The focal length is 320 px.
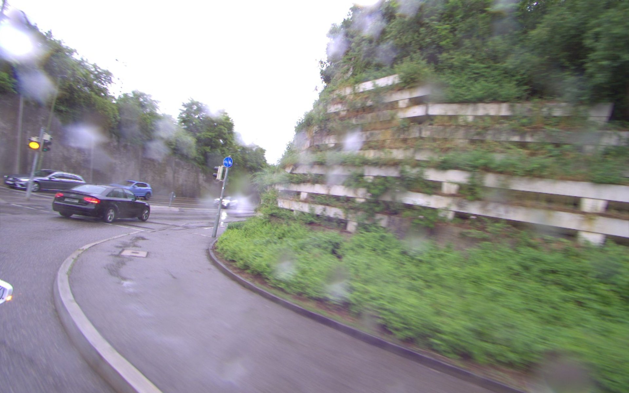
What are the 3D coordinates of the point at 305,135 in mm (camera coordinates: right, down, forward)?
(-414, -2766, 13331)

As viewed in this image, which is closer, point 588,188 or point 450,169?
point 588,188

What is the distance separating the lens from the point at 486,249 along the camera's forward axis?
588cm

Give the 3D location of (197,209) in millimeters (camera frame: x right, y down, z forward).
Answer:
(-11476, 383, 31322)

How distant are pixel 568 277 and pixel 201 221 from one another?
19.5 meters

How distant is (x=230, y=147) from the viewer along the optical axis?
54730 mm

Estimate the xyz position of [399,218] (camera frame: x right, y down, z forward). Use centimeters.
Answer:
(184, 28, 711)

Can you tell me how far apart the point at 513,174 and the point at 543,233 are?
118 centimetres

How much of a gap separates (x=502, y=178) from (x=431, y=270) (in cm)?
247

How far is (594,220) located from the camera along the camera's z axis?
5.55m

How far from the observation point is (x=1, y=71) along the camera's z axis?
71.5 feet

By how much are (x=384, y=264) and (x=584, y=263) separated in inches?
122

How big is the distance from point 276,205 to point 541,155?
7265 mm

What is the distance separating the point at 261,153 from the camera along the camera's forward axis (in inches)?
2726

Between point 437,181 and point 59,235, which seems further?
point 59,235

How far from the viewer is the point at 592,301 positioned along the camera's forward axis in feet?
14.8

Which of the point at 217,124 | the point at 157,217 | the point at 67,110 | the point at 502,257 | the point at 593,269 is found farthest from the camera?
the point at 217,124

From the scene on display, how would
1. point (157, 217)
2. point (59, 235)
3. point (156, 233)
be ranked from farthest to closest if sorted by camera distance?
1. point (157, 217)
2. point (156, 233)
3. point (59, 235)

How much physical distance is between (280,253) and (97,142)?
1183 inches

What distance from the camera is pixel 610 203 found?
5706 mm

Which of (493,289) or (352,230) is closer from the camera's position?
(493,289)

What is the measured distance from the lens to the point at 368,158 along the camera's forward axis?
812 cm

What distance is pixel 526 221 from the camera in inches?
238
